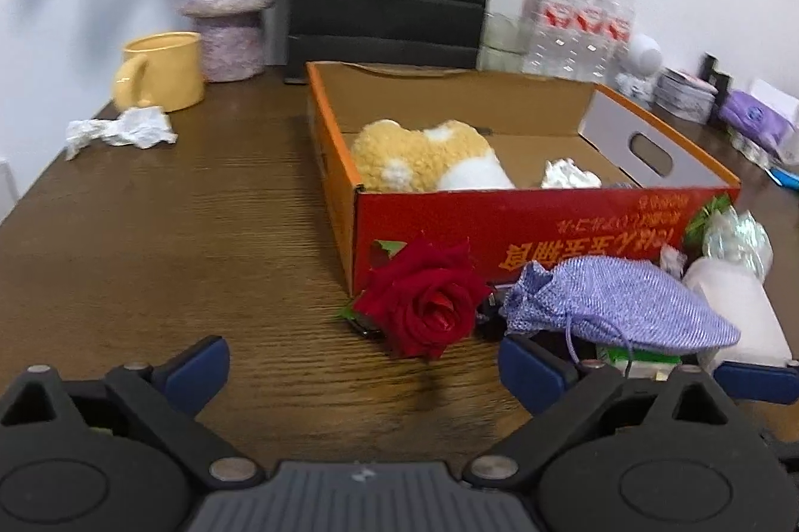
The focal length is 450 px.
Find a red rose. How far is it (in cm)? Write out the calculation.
Location: (425, 297)
Edge pixels: (382, 330), (472, 263)
Span in pixels = sqrt((472 - 382)^2 + (330 - 263)^2) = 112 px
Real span ≈ 5.1 cm
Depth = focal length * real span / span in pixels = 450 * 5.1 / 112 = 20.5 cm
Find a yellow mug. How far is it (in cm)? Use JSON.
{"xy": [160, 71], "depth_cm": 42.6}
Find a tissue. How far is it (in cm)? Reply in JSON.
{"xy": [140, 127], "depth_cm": 38.9}
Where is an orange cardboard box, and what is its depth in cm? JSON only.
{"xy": [534, 122], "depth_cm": 46.2}
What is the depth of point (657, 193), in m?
0.245
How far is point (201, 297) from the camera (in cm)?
23.9
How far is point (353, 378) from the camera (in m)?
0.206
